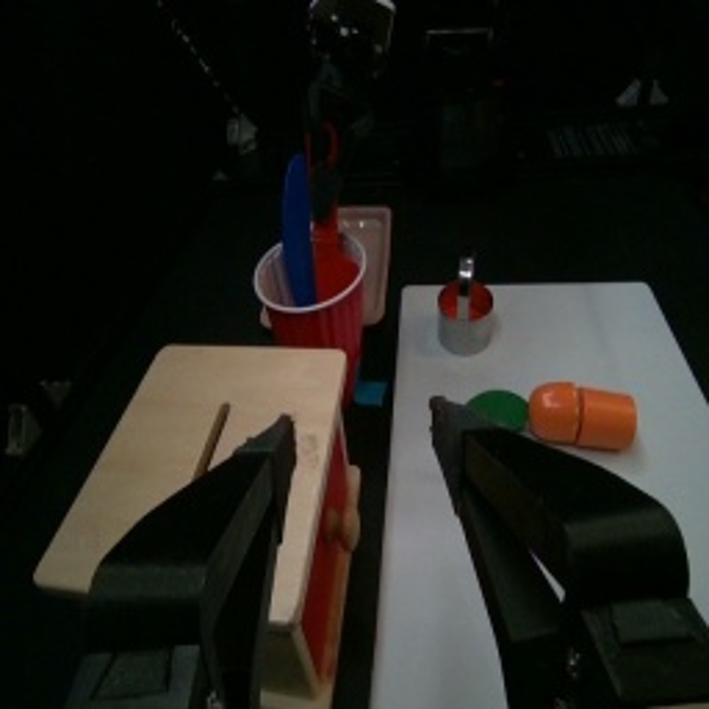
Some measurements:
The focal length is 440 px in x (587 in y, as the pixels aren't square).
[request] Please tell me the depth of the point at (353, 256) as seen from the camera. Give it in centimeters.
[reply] 38 cm
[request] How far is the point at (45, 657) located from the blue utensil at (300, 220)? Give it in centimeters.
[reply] 30 cm
